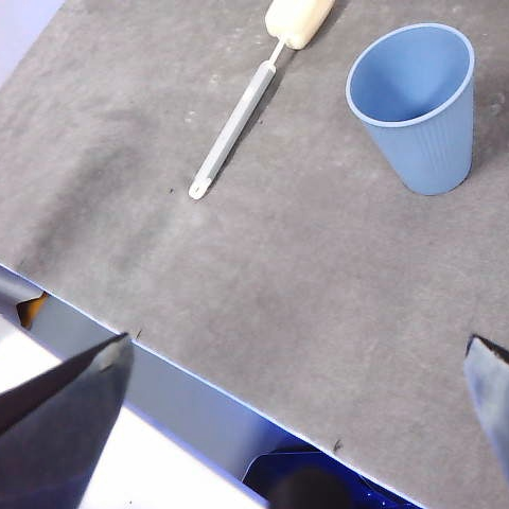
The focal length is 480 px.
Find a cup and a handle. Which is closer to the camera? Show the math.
Cup: pixel (410, 82), depth: about 35.9 cm
Handle: pixel (264, 74), depth: about 51.5 cm
Compare the depths: 35.9 < 51.5
Closer: cup
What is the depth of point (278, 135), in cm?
48.6
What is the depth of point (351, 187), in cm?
42.2
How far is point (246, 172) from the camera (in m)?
0.48
